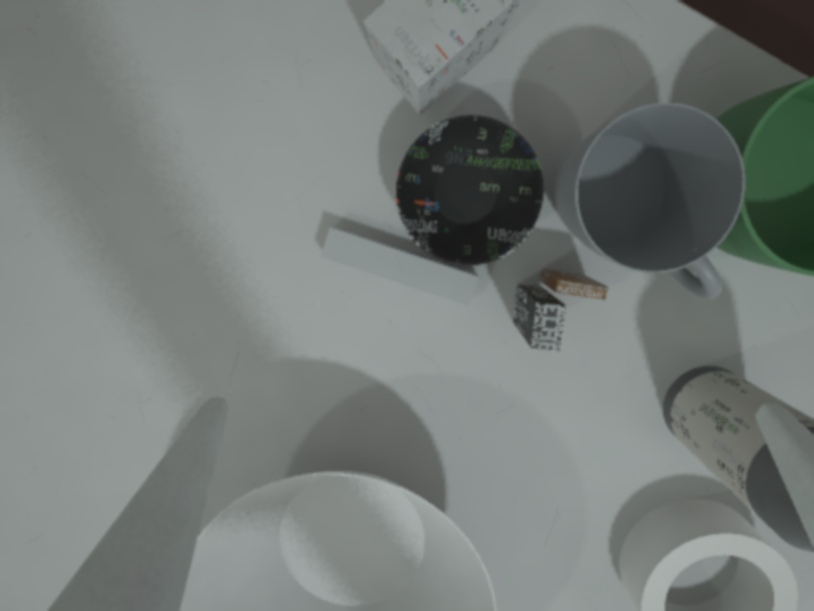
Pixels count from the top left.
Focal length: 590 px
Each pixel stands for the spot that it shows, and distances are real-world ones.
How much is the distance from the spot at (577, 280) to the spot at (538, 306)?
roughly 4.2 cm
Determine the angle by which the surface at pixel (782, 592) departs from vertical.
roughly 89°
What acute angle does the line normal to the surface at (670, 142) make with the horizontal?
roughly 6°
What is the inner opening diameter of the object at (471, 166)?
roughly 9.1 cm
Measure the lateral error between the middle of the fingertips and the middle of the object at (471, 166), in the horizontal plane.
roughly 3.9 cm
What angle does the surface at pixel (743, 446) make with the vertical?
roughly 0°
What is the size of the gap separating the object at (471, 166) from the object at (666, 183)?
roughly 1.0 cm
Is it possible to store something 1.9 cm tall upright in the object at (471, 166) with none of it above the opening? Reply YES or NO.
YES
